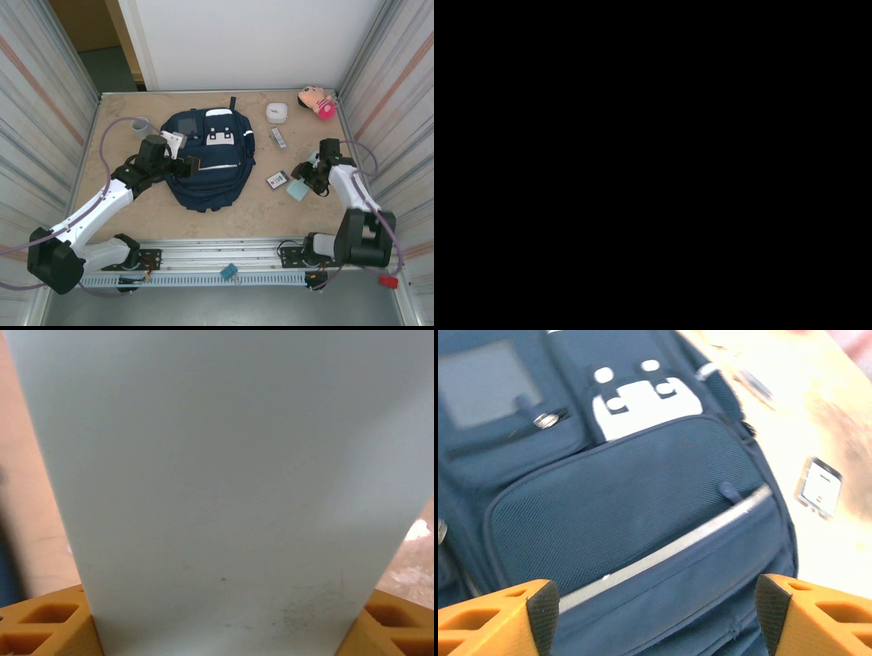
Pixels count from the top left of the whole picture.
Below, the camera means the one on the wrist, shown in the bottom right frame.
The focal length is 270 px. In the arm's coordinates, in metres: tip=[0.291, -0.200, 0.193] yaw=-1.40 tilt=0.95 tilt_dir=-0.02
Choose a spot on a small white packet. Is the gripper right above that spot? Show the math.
Small white packet: pixel (819, 488)
Spot straight below the gripper: (618, 608)
Error right in the picture ≈ 0.298 m
Error up in the picture ≈ 0.174 m
Picture right, in the arm's axes = (cos(yaw), sin(yaw)) = (cos(-1.40), sin(-1.40)) = (0.170, -0.985)
Picture up, in the arm's axes = (-sin(yaw), cos(yaw)) = (0.985, 0.170)
Move = error right × picture right + error up × picture up = 0.298 × (0.170, -0.985) + 0.174 × (0.985, 0.170) = (0.222, -0.264) m
Goal = tip + move = (0.291, -0.200) + (0.222, -0.264) = (0.513, -0.464) m
Distance to move = √(0.222² + (-0.264)²) = 0.345 m
Lined up (within 0.02 m)? 0.345 ≥ 0.02, so no
